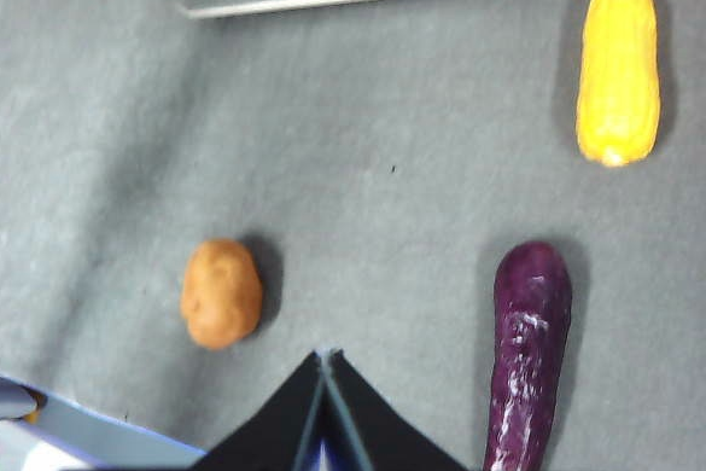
With pixel rows counted downward from the top edge, which has the smaller row number, the purple vegetable @ [532, 288] or the yellow vegetable @ [618, 103]? -> the yellow vegetable
Would tapping the yellow vegetable @ [618, 103] from the right move it closer to the middle of the image? -> yes
Which half of the frame is the better place to drop a tool that must not touch the yellow vegetable @ [618, 103], right or left? -> left
